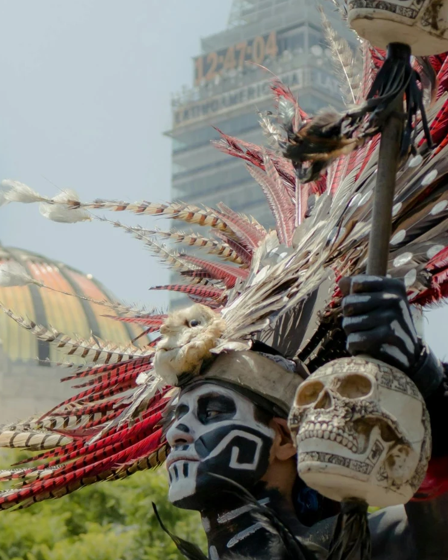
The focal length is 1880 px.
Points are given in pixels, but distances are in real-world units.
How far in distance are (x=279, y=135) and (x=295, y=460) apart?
43.4 inches

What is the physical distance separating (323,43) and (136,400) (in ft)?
5.71

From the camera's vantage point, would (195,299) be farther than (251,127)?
No

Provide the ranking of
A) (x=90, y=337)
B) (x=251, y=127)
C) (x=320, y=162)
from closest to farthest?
(x=320, y=162)
(x=90, y=337)
(x=251, y=127)

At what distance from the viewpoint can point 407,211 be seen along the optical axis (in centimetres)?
532

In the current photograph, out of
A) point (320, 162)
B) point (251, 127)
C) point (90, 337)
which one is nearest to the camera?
point (320, 162)

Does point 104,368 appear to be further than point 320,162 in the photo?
Yes

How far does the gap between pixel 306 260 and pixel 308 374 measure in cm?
35

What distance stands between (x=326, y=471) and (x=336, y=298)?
3.58ft

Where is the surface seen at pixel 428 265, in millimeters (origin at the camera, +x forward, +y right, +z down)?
(5301, 575, -40)

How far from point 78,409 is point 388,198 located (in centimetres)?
180

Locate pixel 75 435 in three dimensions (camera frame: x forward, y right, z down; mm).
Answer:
(6025, -478, 500)

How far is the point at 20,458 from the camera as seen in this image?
610 cm

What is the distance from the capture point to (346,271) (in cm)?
548

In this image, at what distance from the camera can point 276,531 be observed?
5137mm

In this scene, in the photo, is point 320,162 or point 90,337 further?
point 90,337

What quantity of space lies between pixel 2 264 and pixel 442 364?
1.87m

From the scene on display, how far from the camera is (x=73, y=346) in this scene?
6134 mm

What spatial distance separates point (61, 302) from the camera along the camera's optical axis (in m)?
53.0

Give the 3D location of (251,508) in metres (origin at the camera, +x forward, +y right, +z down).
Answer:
(5.21, 0.08, 0.63)

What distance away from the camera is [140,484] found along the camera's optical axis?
82.3ft

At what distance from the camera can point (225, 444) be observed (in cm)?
529

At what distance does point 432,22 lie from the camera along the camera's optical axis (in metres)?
4.94
